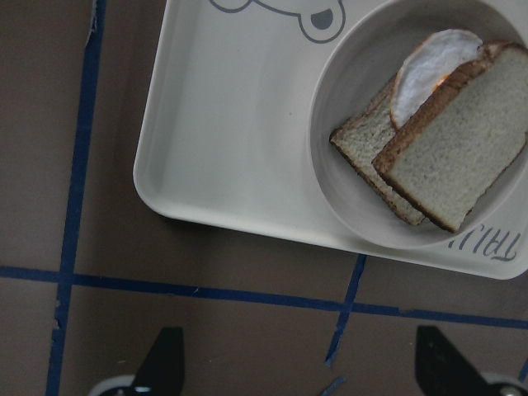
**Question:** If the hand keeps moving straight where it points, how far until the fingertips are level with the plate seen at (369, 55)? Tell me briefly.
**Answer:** About 15 centimetres.

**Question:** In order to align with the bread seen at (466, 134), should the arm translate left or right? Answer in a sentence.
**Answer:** It's right for the bread seen at (466, 134).

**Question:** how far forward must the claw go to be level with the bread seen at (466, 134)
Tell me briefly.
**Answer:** Still 13 centimetres.

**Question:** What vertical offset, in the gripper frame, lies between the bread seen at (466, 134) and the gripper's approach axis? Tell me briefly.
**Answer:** 9 centimetres up in the tool frame.

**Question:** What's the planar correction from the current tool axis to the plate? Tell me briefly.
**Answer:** 7 centimetres right and 15 centimetres up.

